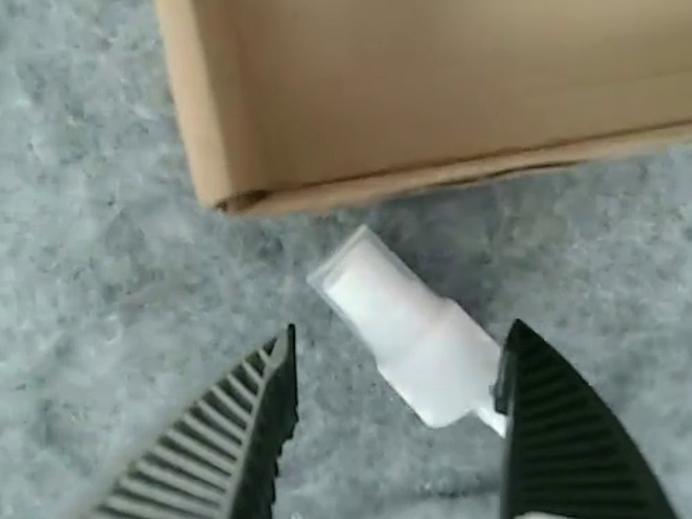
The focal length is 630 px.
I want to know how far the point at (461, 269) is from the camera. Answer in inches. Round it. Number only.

5

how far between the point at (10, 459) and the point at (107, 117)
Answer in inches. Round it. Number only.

3

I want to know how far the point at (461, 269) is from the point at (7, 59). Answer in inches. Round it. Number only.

4

